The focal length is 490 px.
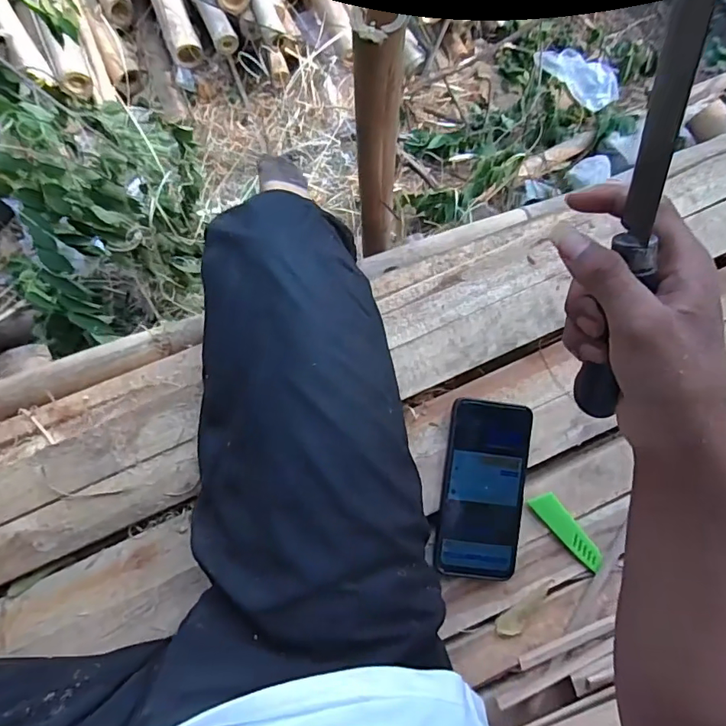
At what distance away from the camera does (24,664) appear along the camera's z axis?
329mm

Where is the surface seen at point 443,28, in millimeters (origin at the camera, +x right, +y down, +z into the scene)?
(211, -876, 1285)

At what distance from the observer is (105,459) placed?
1.514 feet

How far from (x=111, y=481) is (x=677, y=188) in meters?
0.635

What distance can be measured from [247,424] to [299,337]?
79mm

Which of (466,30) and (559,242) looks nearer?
(559,242)

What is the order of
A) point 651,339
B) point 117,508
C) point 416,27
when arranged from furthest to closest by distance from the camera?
1. point 416,27
2. point 117,508
3. point 651,339

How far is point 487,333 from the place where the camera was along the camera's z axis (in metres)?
0.487

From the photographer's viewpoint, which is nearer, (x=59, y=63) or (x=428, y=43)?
(x=59, y=63)

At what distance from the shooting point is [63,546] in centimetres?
46.0

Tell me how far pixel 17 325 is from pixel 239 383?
1.145 metres

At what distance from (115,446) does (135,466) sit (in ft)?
0.087

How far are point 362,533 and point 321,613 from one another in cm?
5.9

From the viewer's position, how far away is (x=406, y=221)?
50.05 inches

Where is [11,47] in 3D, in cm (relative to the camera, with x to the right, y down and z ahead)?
(-82.9, -74.5, 115.9)

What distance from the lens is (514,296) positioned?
0.491 meters

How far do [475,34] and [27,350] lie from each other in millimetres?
1429

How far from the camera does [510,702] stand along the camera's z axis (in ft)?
1.499

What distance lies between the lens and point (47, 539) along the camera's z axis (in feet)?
1.496

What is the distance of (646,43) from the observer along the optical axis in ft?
4.738

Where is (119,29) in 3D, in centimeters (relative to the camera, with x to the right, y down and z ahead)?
(-65.5, -89.7, 132.0)

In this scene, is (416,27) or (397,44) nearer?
(397,44)

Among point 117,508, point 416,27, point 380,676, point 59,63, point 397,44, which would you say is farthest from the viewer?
point 416,27
